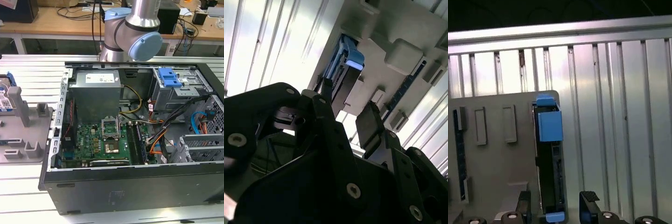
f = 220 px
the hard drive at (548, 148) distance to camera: 19.5 cm
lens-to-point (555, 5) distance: 118.9 cm
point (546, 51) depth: 35.7 cm
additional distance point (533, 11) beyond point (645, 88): 80.7 cm
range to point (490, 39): 34.9 cm
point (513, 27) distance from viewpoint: 34.7 cm
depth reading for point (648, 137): 37.2 cm
